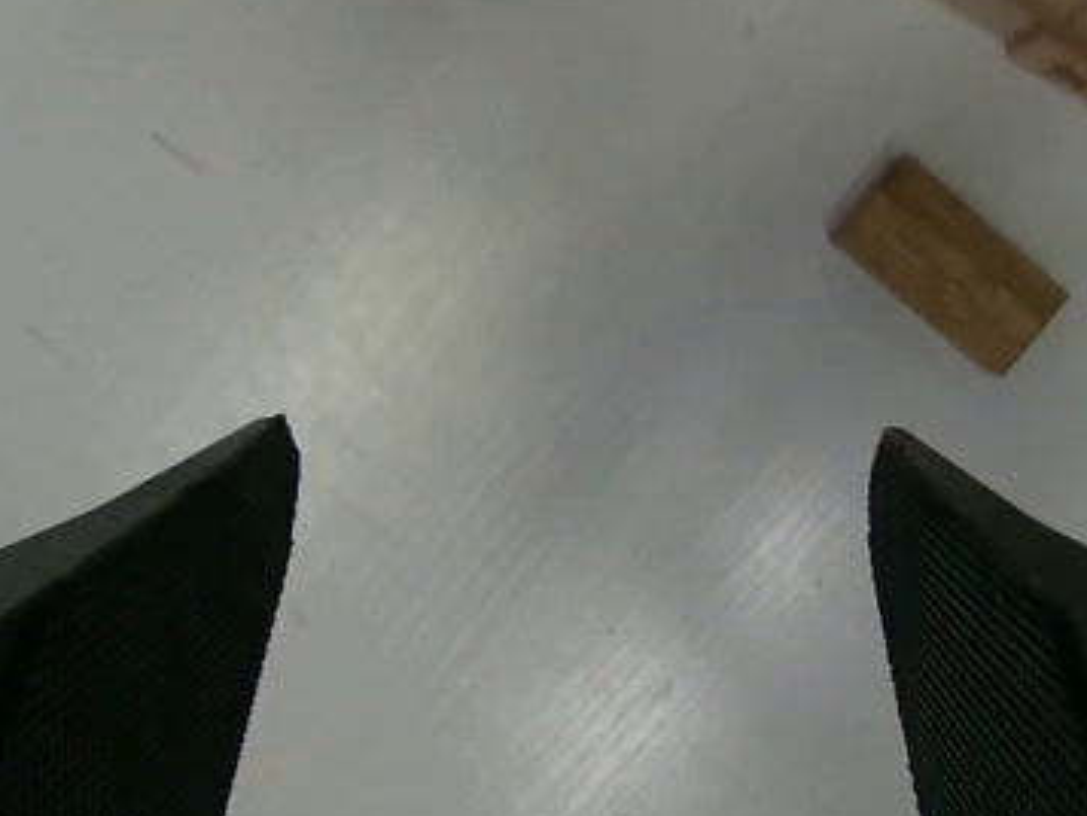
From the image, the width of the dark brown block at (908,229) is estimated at 3.0 cm.
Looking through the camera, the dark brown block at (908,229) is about 31.6 cm away.
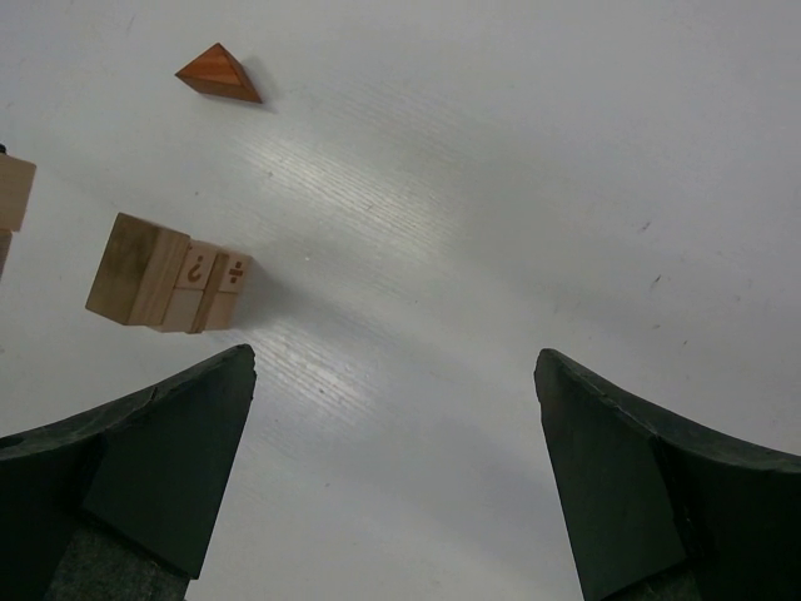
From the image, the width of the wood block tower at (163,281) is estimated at 5.9 cm.
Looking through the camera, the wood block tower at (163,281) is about 28.9 cm away.
